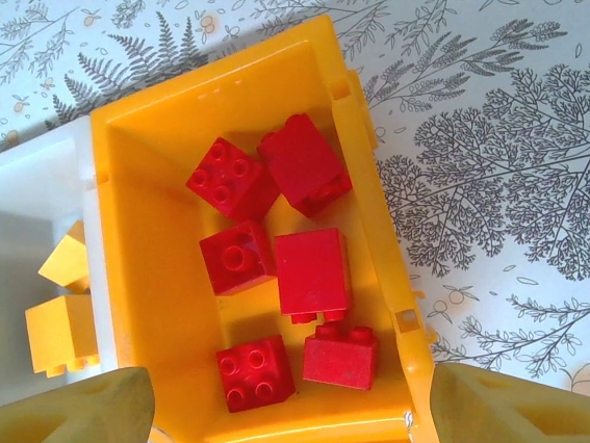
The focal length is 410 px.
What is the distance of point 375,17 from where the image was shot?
0.241m

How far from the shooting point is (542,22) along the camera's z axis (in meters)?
0.212

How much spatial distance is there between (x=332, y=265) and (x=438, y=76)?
12.2cm

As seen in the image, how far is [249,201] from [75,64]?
207 mm

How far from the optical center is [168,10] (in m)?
0.289

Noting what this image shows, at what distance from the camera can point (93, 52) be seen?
0.305 meters

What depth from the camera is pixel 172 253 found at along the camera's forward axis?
0.207 m

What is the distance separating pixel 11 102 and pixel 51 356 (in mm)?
217

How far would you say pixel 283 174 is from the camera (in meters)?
0.204

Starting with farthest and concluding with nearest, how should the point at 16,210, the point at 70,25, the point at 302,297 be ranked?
the point at 70,25 → the point at 16,210 → the point at 302,297

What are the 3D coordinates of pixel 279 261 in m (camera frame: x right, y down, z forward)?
(-0.008, 0.019, 0.196)

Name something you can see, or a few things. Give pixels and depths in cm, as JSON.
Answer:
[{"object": "orange-yellow bin", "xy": [149, 240], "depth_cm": 19.2}]

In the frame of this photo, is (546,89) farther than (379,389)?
Yes

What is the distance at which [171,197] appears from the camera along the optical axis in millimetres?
220

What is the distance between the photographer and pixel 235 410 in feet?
0.662

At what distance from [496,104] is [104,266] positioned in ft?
0.683

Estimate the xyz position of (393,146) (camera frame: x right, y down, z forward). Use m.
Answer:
(0.054, -0.041, 0.226)

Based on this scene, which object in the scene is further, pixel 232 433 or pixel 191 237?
pixel 191 237
